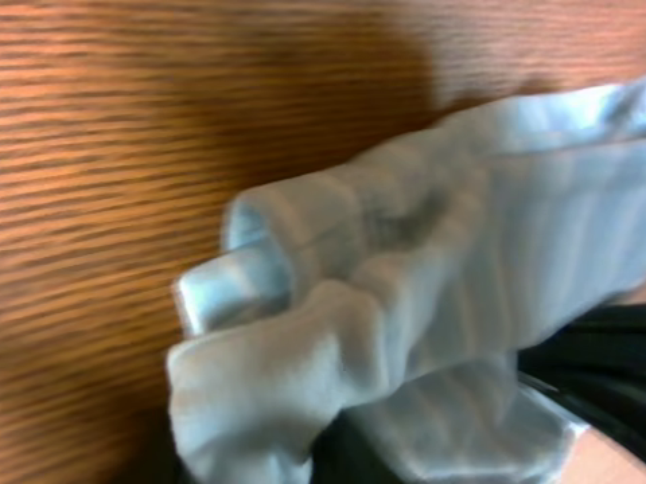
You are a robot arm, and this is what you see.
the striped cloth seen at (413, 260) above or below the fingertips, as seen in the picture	above
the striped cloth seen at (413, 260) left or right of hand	right
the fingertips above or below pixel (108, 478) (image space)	above
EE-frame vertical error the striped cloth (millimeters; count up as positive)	26
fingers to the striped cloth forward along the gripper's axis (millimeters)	16
